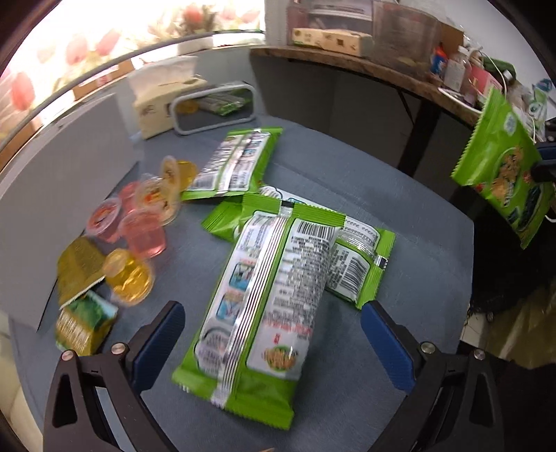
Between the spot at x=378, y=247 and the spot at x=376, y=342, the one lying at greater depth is the spot at x=378, y=247.
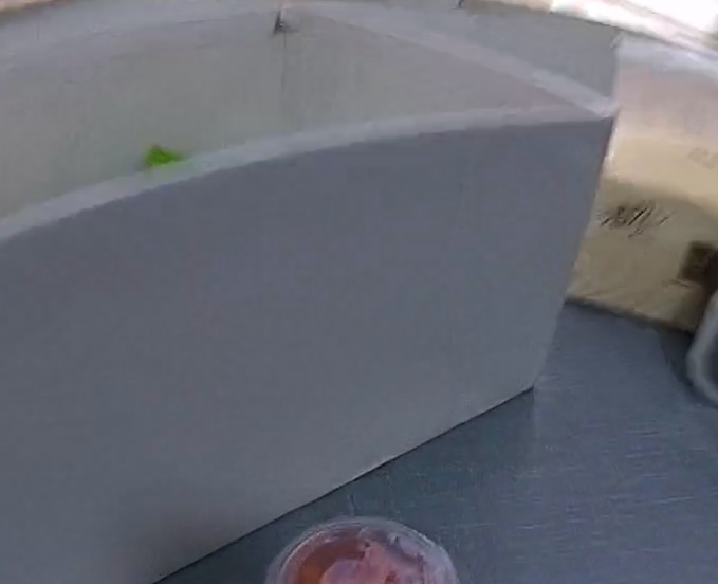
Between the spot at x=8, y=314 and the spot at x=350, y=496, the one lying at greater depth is the spot at x=350, y=496.
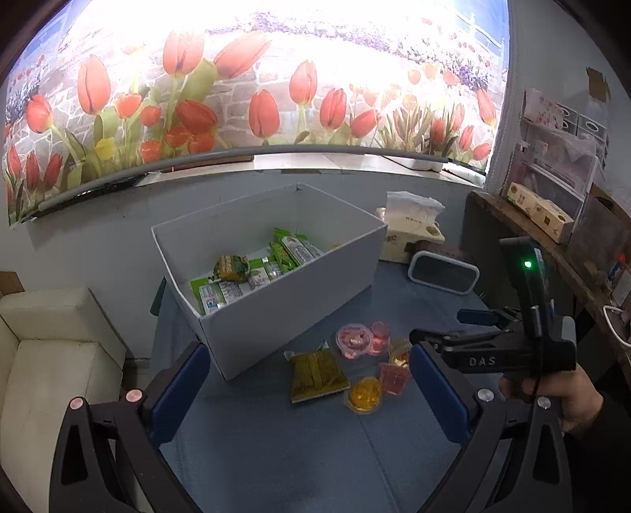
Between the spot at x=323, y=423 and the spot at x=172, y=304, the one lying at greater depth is the spot at x=172, y=304.
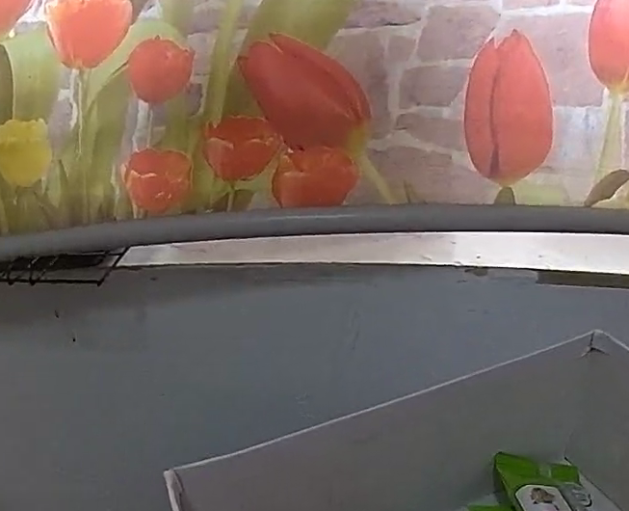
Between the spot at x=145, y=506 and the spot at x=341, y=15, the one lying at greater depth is the spot at x=145, y=506.
